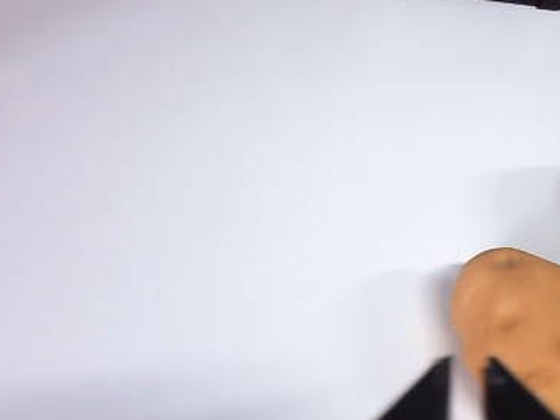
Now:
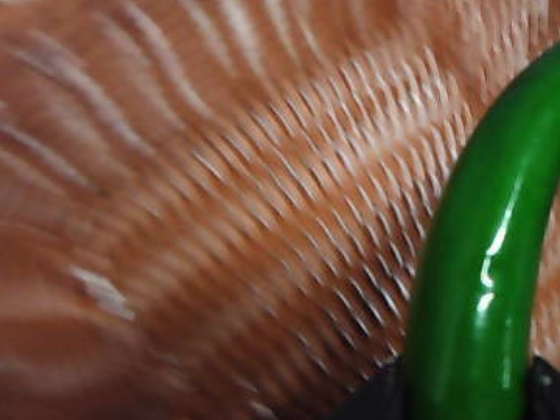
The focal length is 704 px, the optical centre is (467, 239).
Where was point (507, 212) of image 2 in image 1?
out of view
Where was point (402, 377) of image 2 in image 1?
on the gripper
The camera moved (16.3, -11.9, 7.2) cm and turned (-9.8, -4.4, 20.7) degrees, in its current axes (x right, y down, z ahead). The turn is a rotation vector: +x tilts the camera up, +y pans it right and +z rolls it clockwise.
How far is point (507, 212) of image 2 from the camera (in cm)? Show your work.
In image 1: out of view, so can't triangulate
Depth by eye ≈ 12.3 cm
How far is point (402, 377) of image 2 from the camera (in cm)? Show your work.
In image 1: it moves with the camera, so can't triangulate
Depth by eye ≈ 12.1 cm
